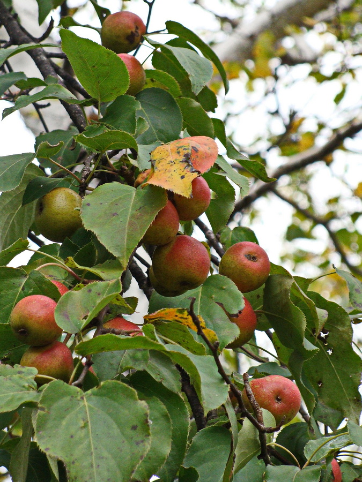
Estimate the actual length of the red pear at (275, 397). About 4.9 cm.
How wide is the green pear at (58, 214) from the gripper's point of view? About 4.3 cm.
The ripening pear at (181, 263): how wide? About 4.9 cm.
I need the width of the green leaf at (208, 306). About 6.5 cm.
